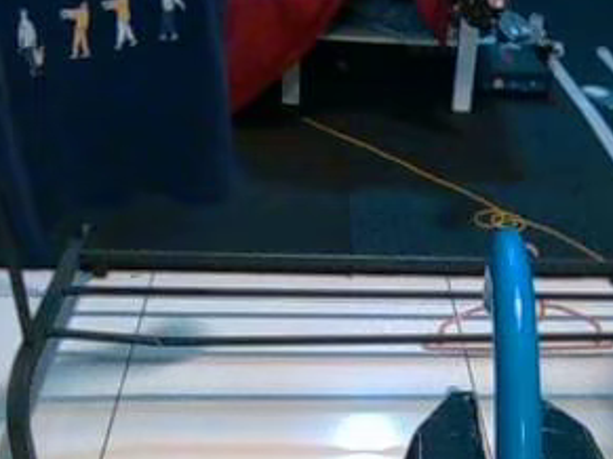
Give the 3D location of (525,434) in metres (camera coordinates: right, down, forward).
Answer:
(0.020, 0.019, 0.075)

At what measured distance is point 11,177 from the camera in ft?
3.10

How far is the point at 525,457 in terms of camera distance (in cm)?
7.3

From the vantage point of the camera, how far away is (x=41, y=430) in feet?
3.83

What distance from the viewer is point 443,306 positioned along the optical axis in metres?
1.43

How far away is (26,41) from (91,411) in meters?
0.52

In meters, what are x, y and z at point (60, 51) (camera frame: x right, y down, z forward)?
(-0.247, -0.179, 0.929)

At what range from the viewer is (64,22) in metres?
0.92

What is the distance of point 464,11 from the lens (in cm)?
176.6

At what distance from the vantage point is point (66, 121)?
97.2 cm

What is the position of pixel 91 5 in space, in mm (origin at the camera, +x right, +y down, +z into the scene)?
(-213, -225, 923)

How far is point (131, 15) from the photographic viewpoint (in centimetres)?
94.5

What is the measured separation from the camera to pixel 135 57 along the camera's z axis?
96.8 centimetres
